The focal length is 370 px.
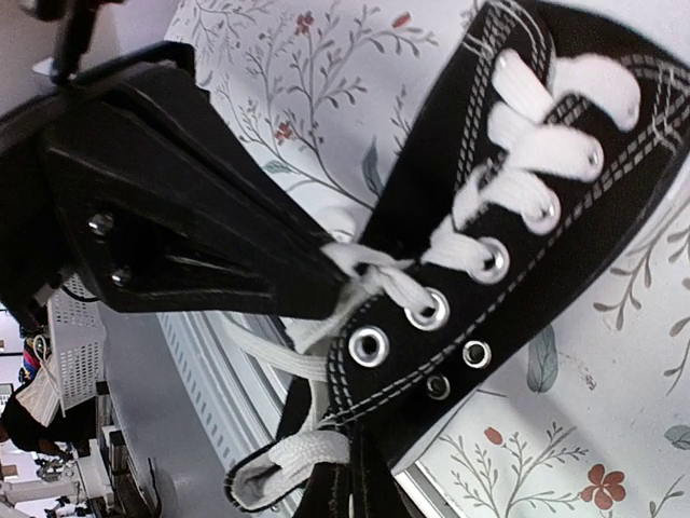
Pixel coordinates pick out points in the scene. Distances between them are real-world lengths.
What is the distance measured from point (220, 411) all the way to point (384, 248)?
0.210m

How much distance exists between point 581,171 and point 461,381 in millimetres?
67

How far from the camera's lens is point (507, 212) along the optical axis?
7.4 cm

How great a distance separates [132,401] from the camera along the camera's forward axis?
455 millimetres

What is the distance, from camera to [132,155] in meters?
0.069

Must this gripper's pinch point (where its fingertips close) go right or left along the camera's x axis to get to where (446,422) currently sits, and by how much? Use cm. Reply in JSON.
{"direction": "right", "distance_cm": 4.0}

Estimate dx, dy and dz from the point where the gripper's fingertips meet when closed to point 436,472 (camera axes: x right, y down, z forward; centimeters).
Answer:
(3.8, 4.1, 4.5)

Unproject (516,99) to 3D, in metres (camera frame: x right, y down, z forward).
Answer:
(0.043, -0.040, 0.081)

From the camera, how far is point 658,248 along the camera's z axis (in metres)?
0.087

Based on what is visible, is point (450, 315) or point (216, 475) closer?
point (450, 315)

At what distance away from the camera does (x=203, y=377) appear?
0.903 feet

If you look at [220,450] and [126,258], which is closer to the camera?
[126,258]

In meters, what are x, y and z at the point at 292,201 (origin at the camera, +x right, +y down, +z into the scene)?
(-0.013, -0.013, 0.086)

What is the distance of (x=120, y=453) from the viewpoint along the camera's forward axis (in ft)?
1.741

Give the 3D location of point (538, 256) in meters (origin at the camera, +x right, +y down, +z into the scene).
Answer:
(0.042, 0.000, 0.073)

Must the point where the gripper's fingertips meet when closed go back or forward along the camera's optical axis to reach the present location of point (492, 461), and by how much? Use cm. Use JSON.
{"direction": "forward", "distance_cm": 2.9}

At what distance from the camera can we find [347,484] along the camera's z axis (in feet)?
0.226

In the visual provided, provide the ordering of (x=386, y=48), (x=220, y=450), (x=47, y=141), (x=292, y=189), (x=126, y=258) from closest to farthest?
(x=47, y=141) → (x=126, y=258) → (x=386, y=48) → (x=292, y=189) → (x=220, y=450)

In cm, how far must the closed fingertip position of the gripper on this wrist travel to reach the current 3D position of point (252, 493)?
3.7

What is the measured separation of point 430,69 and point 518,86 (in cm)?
7.5

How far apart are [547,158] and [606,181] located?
0.018 m

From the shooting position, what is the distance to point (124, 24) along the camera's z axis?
1.351ft

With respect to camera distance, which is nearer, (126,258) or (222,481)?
(126,258)

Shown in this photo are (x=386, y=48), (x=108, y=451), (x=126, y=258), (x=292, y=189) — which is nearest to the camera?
(x=126, y=258)

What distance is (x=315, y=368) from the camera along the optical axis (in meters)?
0.097

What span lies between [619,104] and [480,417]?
0.117 meters

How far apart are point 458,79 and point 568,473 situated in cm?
14.3
